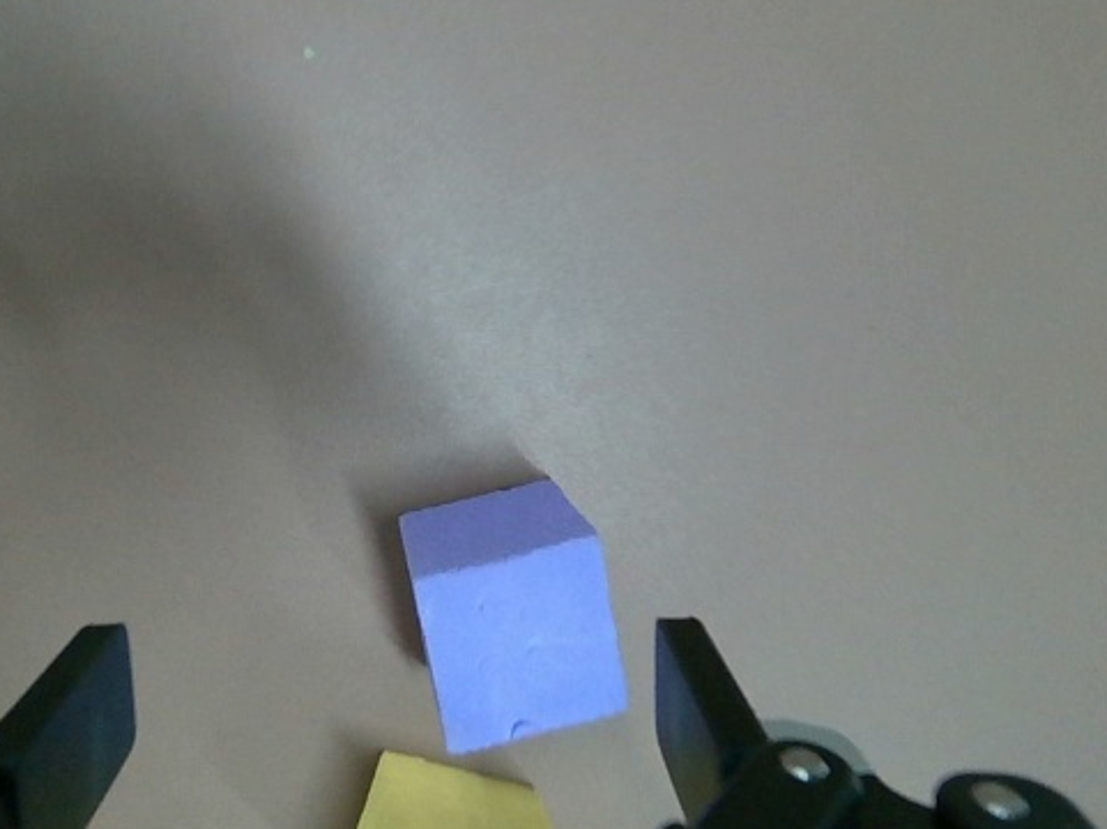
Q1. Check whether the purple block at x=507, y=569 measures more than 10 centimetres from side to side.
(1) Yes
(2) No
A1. 2

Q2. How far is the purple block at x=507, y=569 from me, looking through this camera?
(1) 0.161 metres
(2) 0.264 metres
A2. 2

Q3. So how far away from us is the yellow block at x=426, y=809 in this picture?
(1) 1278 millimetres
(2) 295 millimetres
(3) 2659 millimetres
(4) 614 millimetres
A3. 2

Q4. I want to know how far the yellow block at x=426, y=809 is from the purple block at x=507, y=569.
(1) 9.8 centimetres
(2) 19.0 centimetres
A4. 1

